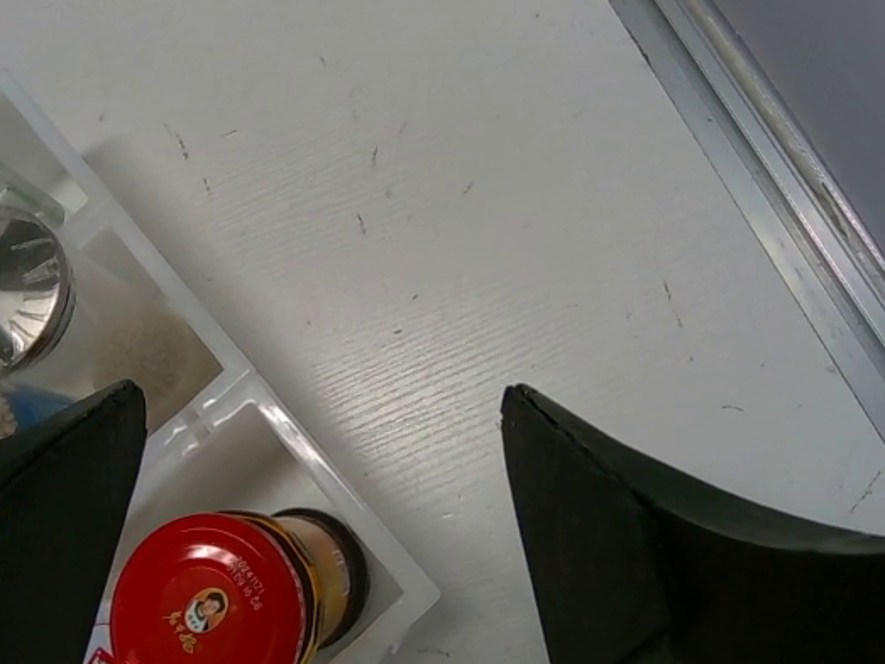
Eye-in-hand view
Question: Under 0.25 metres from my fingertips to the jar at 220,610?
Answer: yes

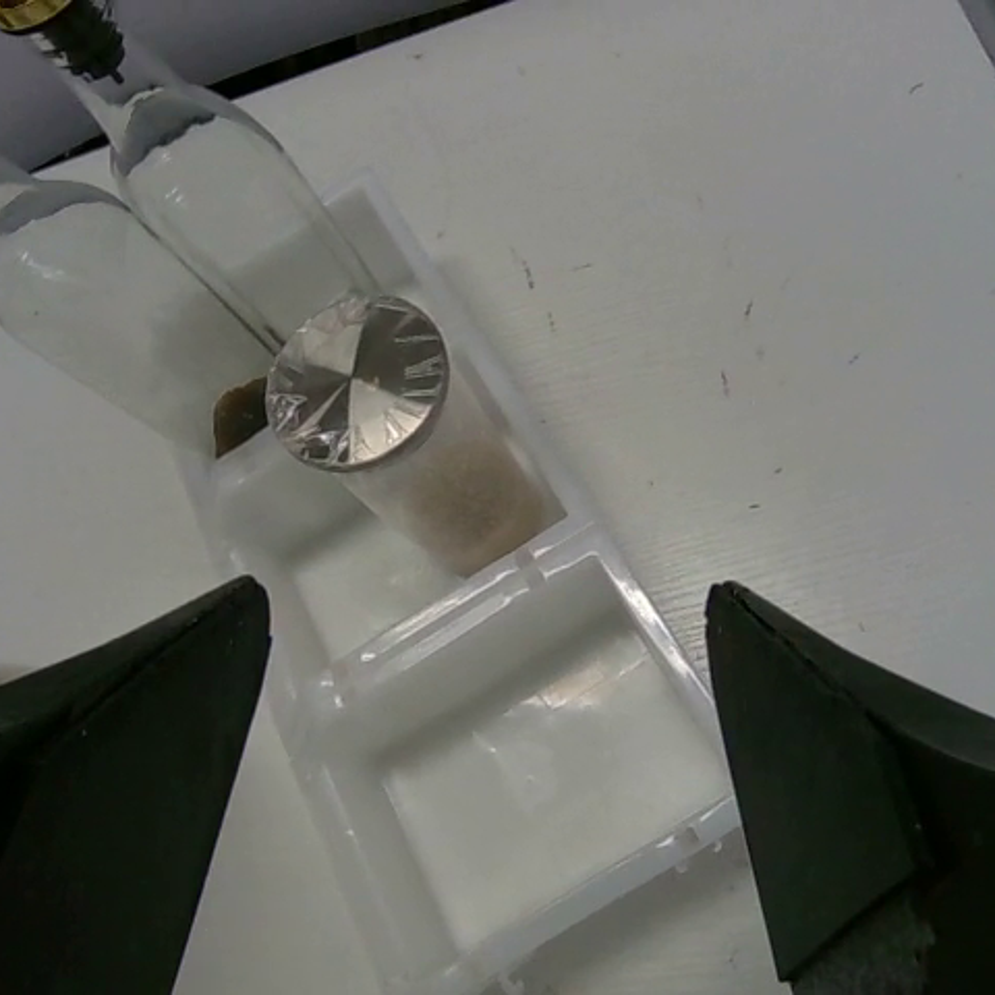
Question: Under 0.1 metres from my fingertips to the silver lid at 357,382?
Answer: no

